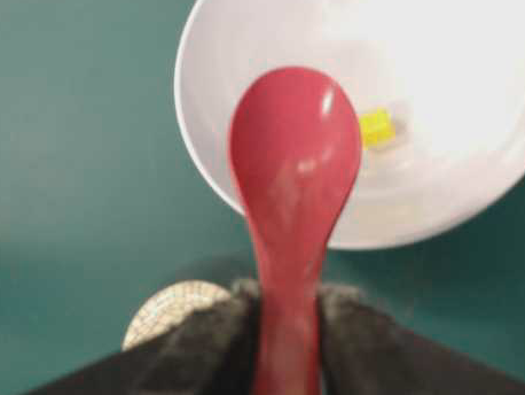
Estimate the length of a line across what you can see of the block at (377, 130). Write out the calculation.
True size ≈ 1.5 cm
Opposite edges: (372, 112), (381, 144)
Size in pixels = √((381 - 372)² + (144 - 112)²) = 33 px
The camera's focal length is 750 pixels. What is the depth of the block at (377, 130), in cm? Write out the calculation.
Distance = focal length · true size / size in pixels = 750 · 1.5 / 33 = 34.1 cm
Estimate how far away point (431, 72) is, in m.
0.334
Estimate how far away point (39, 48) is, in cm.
39.9
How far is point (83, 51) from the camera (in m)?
0.392
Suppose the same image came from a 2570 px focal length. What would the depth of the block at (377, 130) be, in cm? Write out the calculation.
Distance = focal length · true size / size in pixels = 2570 · 1.5 / 33 = 116.8 cm
